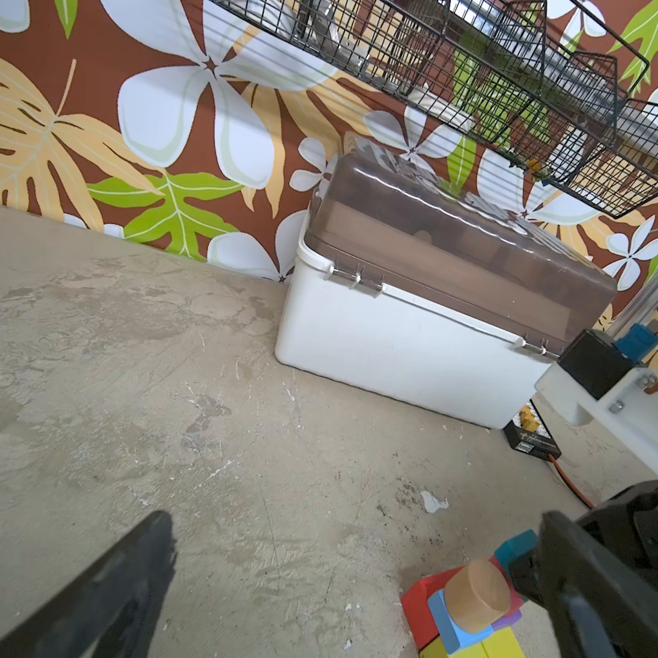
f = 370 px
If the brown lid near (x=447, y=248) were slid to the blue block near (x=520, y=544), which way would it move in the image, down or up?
down
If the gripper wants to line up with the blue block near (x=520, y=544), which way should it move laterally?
right
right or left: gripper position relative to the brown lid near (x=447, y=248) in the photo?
left
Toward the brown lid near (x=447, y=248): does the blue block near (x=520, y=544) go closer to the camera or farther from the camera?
farther
